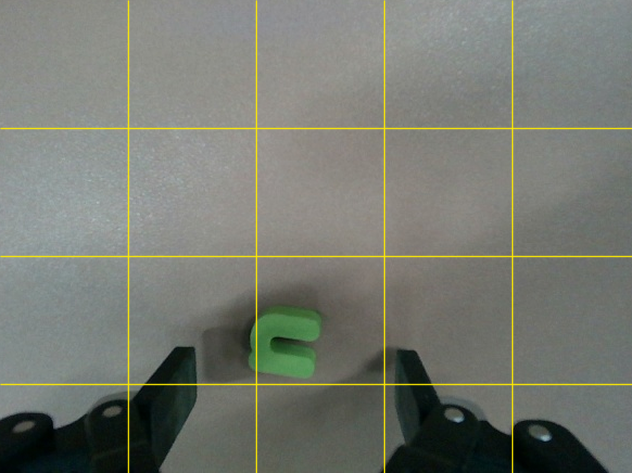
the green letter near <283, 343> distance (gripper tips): 19 mm
